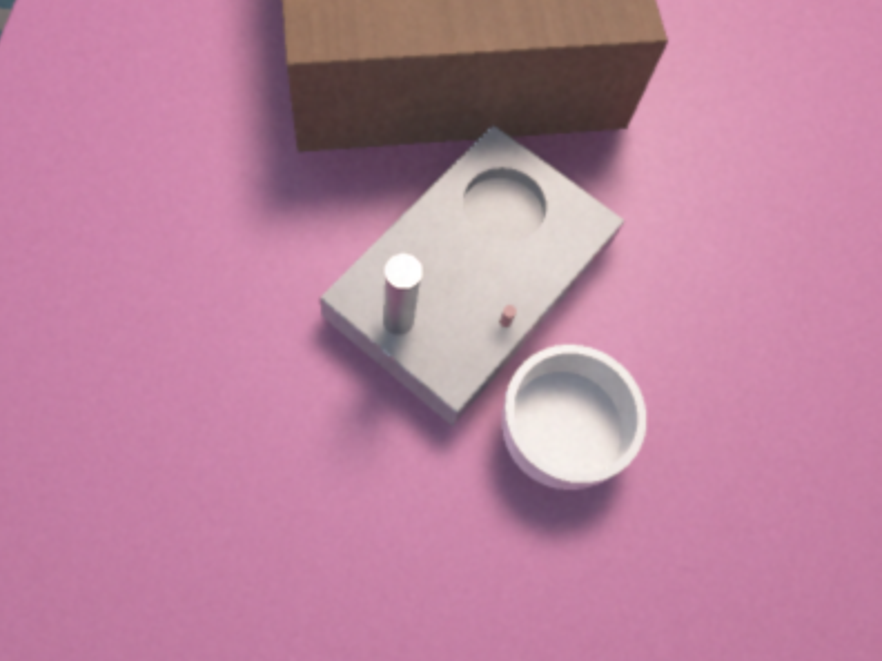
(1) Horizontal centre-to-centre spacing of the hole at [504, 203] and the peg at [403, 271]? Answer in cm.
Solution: 6.0
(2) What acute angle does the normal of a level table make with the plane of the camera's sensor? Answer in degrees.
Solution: 68
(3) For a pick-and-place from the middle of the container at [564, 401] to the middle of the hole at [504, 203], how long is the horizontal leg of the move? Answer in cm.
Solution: 8.1
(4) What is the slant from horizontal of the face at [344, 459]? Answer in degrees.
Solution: 0
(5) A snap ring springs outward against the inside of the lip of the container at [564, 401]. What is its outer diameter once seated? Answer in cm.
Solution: 4.0
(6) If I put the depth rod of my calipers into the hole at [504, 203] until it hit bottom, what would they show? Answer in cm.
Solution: 0.7
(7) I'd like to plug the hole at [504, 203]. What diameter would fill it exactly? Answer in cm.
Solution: 3.1
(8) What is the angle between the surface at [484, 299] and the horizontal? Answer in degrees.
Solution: 0
